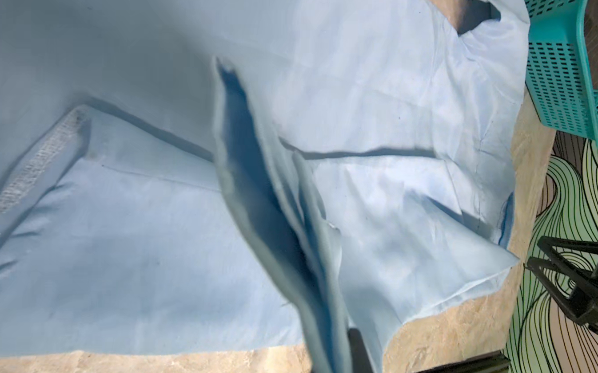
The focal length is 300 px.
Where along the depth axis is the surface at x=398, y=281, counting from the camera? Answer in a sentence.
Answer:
In camera coordinates, the surface at x=398, y=281 has a depth of 12.6 in.
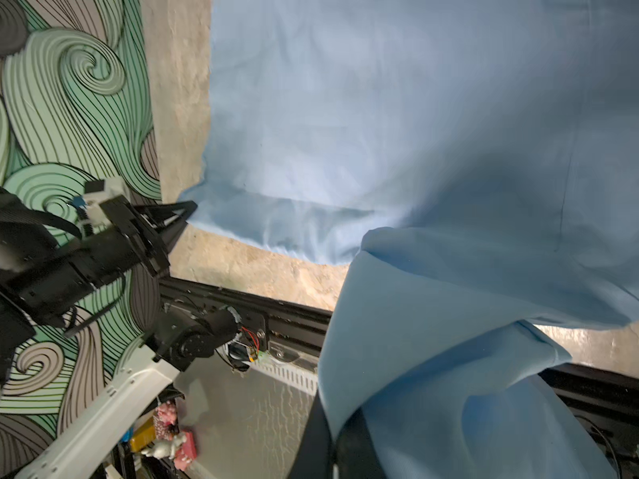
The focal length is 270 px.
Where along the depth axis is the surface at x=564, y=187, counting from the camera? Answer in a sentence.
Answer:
In camera coordinates, the surface at x=564, y=187 has a depth of 9.6 in.
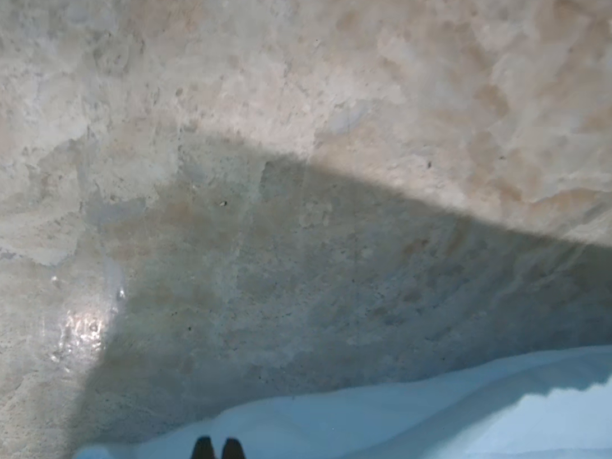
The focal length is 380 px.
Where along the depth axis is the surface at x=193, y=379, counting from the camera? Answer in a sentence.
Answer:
In camera coordinates, the surface at x=193, y=379 has a depth of 6.9 in.
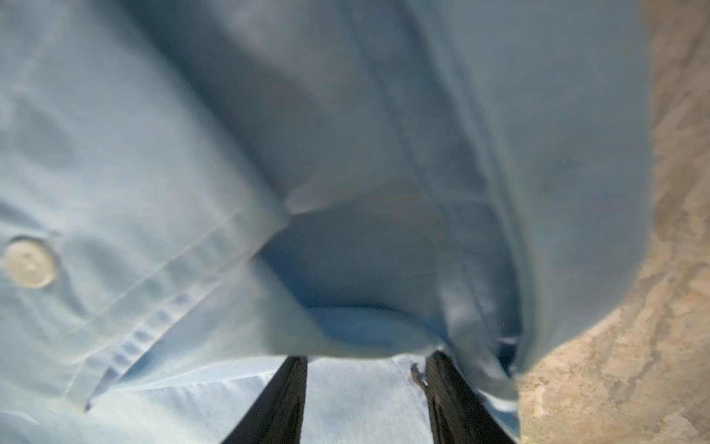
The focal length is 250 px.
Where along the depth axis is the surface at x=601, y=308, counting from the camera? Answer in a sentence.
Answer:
In camera coordinates, the surface at x=601, y=308 has a depth of 3.2 in.
